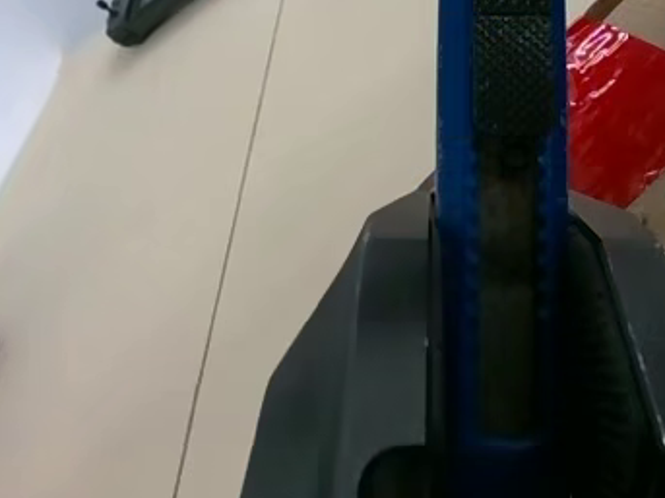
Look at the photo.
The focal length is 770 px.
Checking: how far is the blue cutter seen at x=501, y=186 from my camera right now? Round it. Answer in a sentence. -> The distance from the camera to the blue cutter seen at x=501, y=186 is 7 cm.
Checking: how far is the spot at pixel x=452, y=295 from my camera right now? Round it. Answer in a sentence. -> The distance from the camera to the spot at pixel x=452, y=295 is 7 cm.
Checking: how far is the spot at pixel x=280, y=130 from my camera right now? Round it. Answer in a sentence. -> The distance from the camera to the spot at pixel x=280, y=130 is 43 cm.
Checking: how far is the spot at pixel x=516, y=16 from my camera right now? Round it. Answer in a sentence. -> The distance from the camera to the spot at pixel x=516, y=16 is 7 cm.
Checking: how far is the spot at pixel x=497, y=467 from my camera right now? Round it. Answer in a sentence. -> The distance from the camera to the spot at pixel x=497, y=467 is 7 cm.
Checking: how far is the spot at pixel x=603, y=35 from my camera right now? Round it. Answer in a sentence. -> The distance from the camera to the spot at pixel x=603, y=35 is 20 cm.
